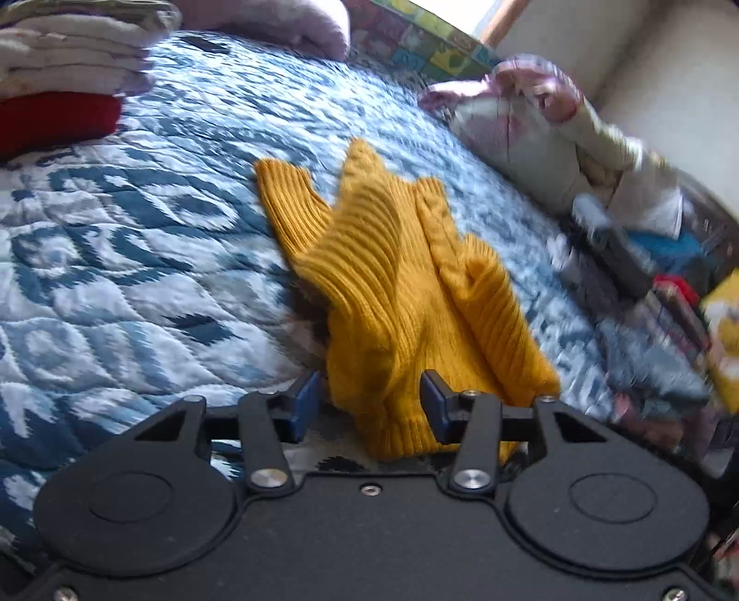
Input: From the camera, how far is the spot at pixel (216,269) in cm? No need to be exact.
Output: 23
Input: From the camera, how far is the spot at pixel (460,133) in cm? No need to be exact.
Output: 103
Input: From the camera, how far is the spot at pixel (572,39) in cm? No need to be exact.
Output: 128
Input: From the camera, how far is the spot at pixel (495,528) in cm? No need to be exact.
Output: 5
Input: From the camera, how far is the spot at pixel (341,462) in cm? No need to be exact.
Output: 19
Input: From the camera, how far is the spot at pixel (106,473) in cm? No need to be exact.
Output: 5
